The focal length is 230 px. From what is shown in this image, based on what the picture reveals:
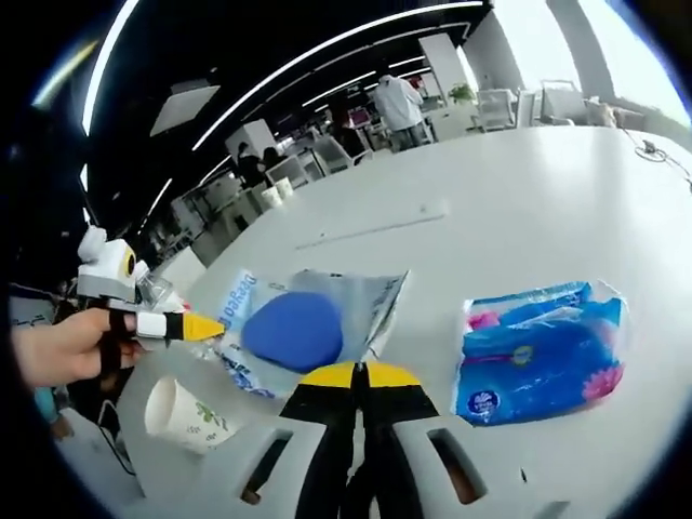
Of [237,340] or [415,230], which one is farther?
[415,230]

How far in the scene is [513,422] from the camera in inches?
3.71

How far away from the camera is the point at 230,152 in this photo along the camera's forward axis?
4692 mm

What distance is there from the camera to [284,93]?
167.92 inches

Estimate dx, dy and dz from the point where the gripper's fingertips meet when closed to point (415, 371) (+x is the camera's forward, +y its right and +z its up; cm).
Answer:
(3.4, 3.5, -3.0)

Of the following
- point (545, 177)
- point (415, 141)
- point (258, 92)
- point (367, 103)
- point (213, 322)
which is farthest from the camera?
point (258, 92)

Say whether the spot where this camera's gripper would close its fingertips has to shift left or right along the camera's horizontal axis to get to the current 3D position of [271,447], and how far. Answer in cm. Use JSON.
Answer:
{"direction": "left", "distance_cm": 3.6}

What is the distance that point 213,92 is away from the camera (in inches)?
81.76

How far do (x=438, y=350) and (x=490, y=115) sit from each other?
10.118 ft

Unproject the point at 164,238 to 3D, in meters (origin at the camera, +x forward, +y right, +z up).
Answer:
(3.835, -4.427, 0.560)

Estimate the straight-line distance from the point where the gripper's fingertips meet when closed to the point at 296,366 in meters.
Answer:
0.065

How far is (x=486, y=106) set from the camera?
1986 millimetres

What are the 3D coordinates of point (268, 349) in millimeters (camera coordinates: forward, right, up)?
(172, -75, -73)

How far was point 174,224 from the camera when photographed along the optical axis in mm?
4008

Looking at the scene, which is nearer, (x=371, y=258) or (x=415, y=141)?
(x=371, y=258)

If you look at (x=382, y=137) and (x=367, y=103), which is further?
(x=382, y=137)

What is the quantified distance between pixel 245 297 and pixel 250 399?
115 mm

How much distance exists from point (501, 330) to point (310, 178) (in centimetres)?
294.1

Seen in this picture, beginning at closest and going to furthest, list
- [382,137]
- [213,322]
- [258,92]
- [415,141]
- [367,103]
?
1. [213,322]
2. [415,141]
3. [367,103]
4. [382,137]
5. [258,92]

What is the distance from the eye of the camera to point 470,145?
0.595m

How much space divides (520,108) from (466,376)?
5.207ft

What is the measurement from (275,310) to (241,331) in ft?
0.153

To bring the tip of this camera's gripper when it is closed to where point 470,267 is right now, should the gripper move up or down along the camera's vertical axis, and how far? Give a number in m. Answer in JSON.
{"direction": "up", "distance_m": 0.050}

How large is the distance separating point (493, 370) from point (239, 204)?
16.068 ft

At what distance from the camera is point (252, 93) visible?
122.40 inches

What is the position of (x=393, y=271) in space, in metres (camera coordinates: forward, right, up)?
(0.272, 0.043, -0.011)

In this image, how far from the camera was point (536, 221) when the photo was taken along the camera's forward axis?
0.739 feet
